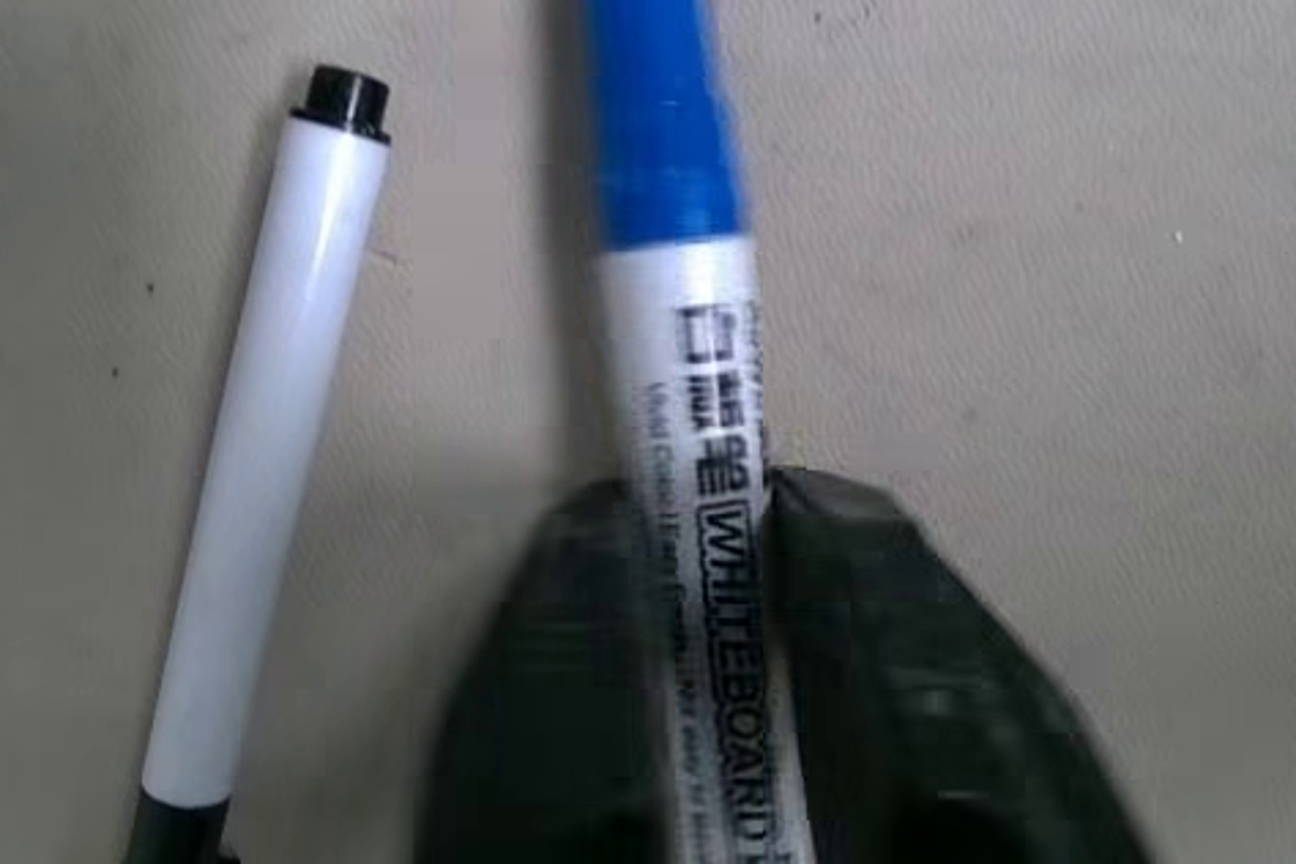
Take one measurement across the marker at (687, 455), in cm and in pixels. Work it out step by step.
Real span ~ 1.2 cm
Opposite edges: (626, 463), (762, 447)
Span in the image = sqrt((762 - 626)**2 + (463 - 447)**2) = 137 px
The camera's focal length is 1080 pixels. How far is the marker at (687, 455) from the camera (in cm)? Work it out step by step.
Depth = focal length * real span / span in the image = 1080 * 1.2 / 137 = 9.5 cm
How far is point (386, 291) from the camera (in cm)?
10.5
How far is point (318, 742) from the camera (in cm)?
11.2
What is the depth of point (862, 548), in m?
0.084
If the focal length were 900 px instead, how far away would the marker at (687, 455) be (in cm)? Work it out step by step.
Depth = focal length * real span / span in the image = 900 * 1.2 / 137 = 7.9 cm
